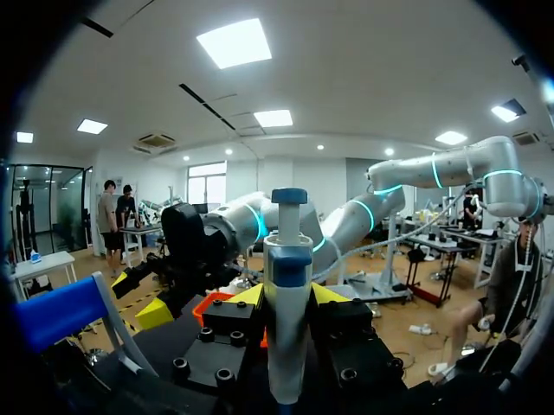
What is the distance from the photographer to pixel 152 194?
4354 mm

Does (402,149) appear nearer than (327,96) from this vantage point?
No

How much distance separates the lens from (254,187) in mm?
5376

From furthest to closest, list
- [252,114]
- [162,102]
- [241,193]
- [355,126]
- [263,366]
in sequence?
1. [241,193]
2. [355,126]
3. [252,114]
4. [162,102]
5. [263,366]

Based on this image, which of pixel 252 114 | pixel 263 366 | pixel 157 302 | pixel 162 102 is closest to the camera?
pixel 157 302

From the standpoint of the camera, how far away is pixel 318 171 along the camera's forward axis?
5.182 m

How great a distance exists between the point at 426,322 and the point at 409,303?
45.3 cm

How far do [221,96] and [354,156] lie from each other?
4111mm

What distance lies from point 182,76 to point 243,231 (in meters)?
2.237

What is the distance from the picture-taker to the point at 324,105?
242.4cm

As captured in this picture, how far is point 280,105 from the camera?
246.0 cm

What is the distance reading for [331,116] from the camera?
2775 mm

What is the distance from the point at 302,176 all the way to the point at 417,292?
13.859ft

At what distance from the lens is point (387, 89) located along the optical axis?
1.701 meters

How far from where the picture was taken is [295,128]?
337.8cm

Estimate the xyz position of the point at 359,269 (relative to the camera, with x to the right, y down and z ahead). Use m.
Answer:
(1.313, 0.942, 2.988)

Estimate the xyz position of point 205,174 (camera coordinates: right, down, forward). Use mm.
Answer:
(-2649, -1397, 5571)

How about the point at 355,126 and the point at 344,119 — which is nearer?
the point at 344,119

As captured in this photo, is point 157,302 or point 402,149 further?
point 402,149

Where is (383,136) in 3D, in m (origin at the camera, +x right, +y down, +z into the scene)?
(2.161, -1.769, 3.356)

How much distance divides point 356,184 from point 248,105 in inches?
153.06

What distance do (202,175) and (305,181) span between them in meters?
3.375

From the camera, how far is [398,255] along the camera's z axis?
144.56 inches
